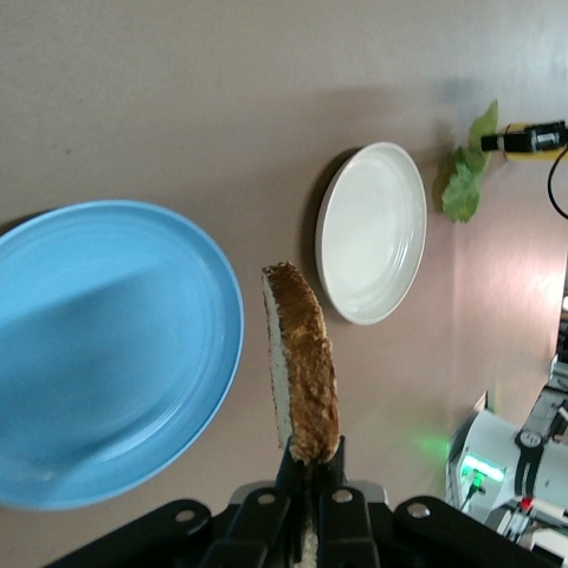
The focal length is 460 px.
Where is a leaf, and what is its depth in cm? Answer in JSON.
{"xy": [462, 195], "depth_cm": 68.7}
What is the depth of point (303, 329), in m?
0.141
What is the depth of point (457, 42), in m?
0.617
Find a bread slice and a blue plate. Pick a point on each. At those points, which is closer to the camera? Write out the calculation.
Bread slice: pixel (303, 381), depth ≈ 13.6 cm
Blue plate: pixel (103, 320), depth ≈ 30.2 cm
Comparison: 13.6 < 30.2
Closer to the camera: bread slice
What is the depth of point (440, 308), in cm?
73.0
